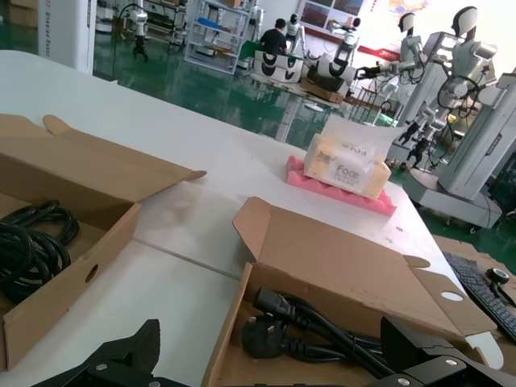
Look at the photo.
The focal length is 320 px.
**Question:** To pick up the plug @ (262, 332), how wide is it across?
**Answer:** 3.6 cm.

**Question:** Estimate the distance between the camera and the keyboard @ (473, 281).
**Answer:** 124.6 cm.

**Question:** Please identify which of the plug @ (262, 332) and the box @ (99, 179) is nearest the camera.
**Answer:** The plug.

